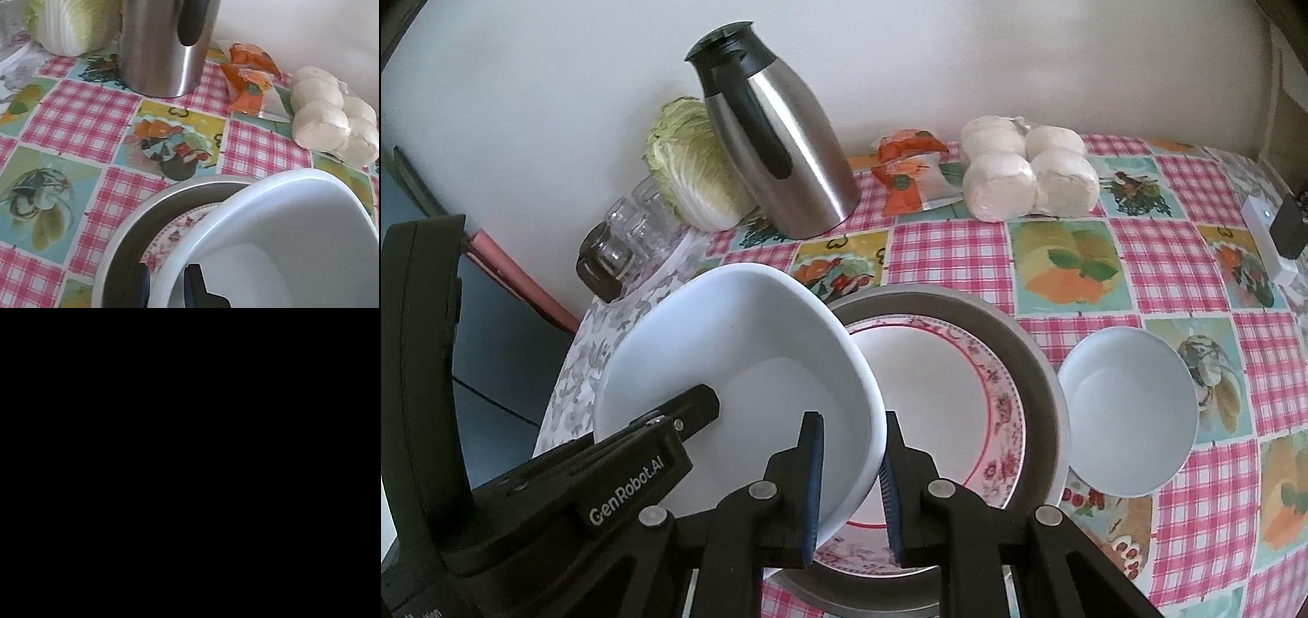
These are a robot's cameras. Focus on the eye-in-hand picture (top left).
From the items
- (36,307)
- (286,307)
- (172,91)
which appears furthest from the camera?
(172,91)

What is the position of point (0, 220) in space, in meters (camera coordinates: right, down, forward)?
(-0.198, 0.065, 0.247)

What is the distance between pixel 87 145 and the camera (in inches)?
12.61

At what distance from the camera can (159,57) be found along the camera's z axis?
1.134ft

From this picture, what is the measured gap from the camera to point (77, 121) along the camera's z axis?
1.102 ft

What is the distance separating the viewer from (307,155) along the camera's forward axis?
0.382m

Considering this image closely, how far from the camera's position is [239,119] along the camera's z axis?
15.46 inches

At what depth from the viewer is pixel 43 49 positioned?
42.5 cm

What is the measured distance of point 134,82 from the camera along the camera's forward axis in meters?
0.383

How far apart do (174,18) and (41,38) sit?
0.208m

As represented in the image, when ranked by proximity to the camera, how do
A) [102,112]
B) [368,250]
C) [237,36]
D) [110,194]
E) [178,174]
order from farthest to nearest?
[237,36] → [102,112] → [178,174] → [110,194] → [368,250]

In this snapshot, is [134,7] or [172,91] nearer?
[134,7]

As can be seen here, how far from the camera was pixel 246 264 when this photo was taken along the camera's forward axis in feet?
0.467

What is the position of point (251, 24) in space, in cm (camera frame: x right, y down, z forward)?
(11.6, -24.1, 47.9)

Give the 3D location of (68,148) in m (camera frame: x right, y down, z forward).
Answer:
(-0.140, -0.009, 0.314)

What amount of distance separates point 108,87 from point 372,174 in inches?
16.95

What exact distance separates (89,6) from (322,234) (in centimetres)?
36.9

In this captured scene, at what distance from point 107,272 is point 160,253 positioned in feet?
0.156

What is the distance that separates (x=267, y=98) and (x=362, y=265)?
0.299 m

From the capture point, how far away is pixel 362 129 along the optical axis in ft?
1.136

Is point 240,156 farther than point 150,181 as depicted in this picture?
Yes

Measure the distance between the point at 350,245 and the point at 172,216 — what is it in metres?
0.146

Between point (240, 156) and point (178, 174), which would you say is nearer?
point (178, 174)
